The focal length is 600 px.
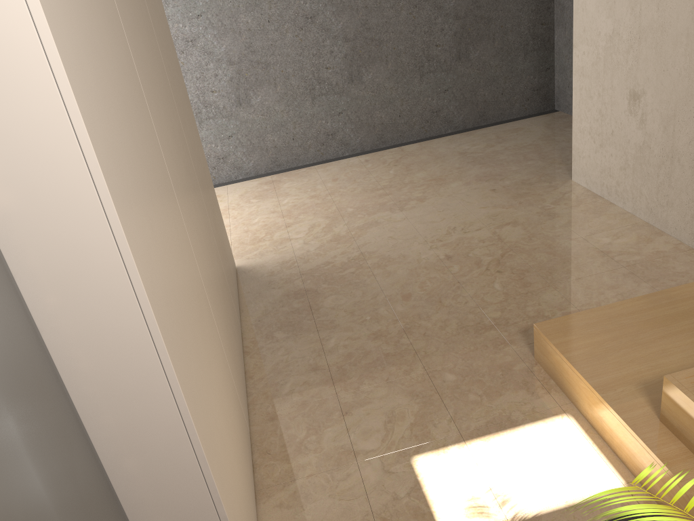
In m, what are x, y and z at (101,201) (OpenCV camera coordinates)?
(-0.46, -0.11, 1.13)

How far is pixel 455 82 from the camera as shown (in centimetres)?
548

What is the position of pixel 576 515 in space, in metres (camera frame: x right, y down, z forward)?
(0.71, 0.79, 1.86)

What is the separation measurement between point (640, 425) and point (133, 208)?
5.41 feet

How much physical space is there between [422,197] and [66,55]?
11.4 ft

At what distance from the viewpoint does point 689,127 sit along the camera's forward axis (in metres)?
2.96

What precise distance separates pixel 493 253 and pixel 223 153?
9.36 ft

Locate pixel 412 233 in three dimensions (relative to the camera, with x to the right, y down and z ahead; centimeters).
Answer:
(42, -18, 386)

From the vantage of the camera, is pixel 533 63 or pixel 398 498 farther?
pixel 533 63

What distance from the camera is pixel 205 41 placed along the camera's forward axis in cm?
492

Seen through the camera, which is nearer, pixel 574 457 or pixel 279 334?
pixel 574 457

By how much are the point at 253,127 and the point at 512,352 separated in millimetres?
3455

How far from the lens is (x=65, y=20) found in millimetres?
1108

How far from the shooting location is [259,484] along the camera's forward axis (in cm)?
219

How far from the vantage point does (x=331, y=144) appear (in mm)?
5490

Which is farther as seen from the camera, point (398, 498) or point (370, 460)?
point (370, 460)

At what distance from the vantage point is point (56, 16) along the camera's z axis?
3.45ft

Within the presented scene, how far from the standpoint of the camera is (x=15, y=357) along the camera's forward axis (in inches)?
39.5

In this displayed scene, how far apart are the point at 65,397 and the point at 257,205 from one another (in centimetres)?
361

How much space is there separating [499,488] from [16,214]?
1.66 m

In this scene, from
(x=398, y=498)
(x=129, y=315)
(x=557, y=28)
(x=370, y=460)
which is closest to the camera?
(x=129, y=315)

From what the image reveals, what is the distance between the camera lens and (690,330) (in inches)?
89.8

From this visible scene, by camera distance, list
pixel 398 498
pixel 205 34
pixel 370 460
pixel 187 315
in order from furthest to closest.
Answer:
pixel 205 34 → pixel 370 460 → pixel 398 498 → pixel 187 315
